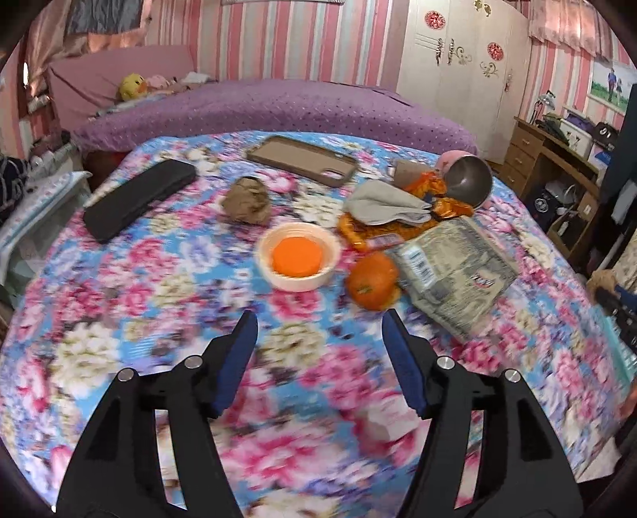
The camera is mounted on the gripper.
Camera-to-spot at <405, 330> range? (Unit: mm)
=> 93mm
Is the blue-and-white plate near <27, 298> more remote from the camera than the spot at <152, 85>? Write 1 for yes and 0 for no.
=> not found
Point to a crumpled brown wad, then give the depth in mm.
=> <247, 199>, 192mm
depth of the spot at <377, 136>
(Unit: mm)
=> 858mm
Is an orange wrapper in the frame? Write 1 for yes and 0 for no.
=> 1
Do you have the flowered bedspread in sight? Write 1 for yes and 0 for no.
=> 1
